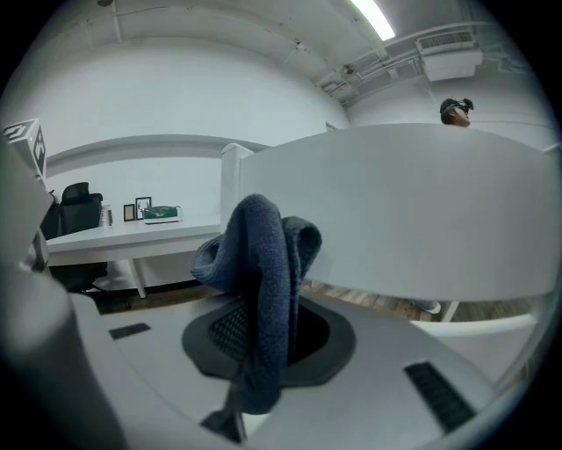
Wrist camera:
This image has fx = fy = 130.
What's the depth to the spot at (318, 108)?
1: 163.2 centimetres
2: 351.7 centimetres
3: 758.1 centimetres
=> 1: 163.2 centimetres
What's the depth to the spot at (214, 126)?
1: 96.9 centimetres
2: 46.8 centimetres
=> 1: 96.9 centimetres
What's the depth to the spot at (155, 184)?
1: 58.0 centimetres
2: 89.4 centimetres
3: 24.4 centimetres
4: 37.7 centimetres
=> 2: 89.4 centimetres
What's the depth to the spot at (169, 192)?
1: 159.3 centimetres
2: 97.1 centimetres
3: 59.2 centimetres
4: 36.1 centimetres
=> 2: 97.1 centimetres
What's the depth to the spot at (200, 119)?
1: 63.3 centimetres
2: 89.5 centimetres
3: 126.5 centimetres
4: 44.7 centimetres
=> 2: 89.5 centimetres
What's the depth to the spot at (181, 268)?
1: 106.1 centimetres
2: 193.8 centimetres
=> 1: 106.1 centimetres
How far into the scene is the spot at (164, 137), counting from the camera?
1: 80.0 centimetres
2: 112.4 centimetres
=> 1: 80.0 centimetres
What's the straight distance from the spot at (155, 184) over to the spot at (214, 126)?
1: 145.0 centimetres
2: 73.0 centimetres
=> 2: 73.0 centimetres
